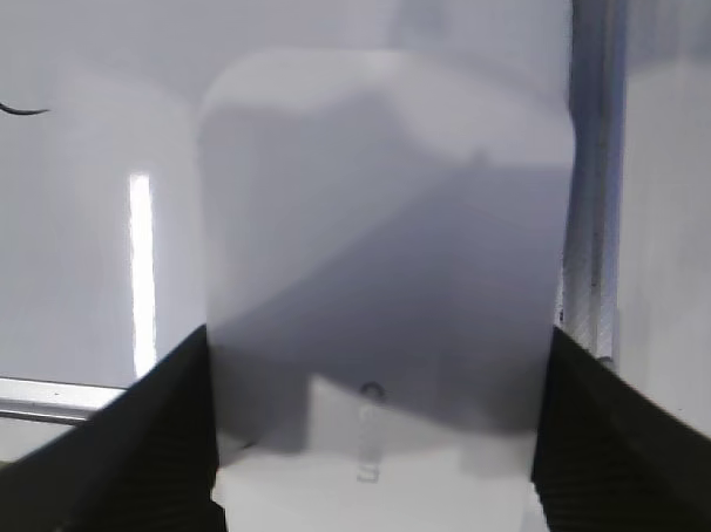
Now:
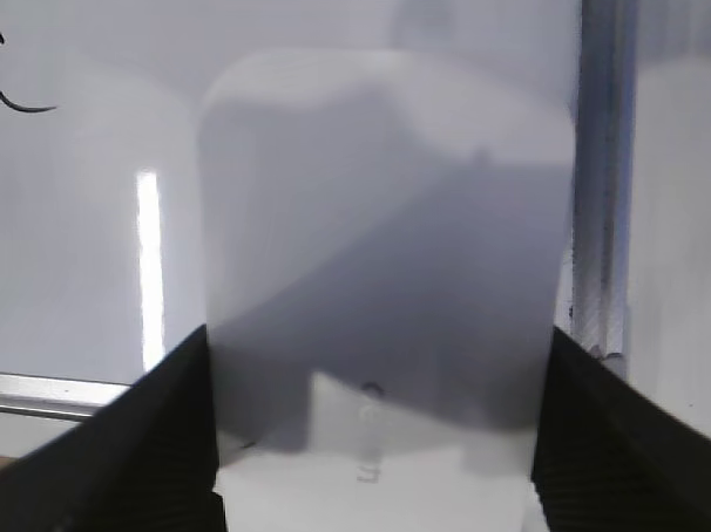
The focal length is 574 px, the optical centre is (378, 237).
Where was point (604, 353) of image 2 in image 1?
[595, 356]
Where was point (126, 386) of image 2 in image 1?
[119, 389]
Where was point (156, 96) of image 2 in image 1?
[149, 99]
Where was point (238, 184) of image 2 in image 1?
[227, 188]
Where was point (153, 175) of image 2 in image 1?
[145, 178]
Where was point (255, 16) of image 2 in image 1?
[248, 21]
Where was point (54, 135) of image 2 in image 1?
[46, 138]
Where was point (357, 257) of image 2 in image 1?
[345, 261]
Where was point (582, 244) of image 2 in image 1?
[573, 249]
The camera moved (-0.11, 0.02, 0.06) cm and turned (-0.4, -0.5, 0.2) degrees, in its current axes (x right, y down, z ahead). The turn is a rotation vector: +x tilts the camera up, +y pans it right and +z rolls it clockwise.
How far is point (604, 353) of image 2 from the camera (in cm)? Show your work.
Match in image 1: (595, 356)
Lens distortion: small
Corrected for the turn = (595, 356) rotated by (0.4, 0.5, -0.2) degrees = (601, 351)
Parallax in x = 601 - 604 = -3 px, too small to triangulate
Depth: about 21.2 cm
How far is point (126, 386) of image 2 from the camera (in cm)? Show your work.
Match in image 1: (119, 389)
Lens distortion: small
Corrected for the turn = (119, 389) rotated by (0.4, 0.5, -0.2) degrees = (126, 385)
Parallax in y = 385 - 386 = -1 px, too small to triangulate
Depth: about 26.1 cm
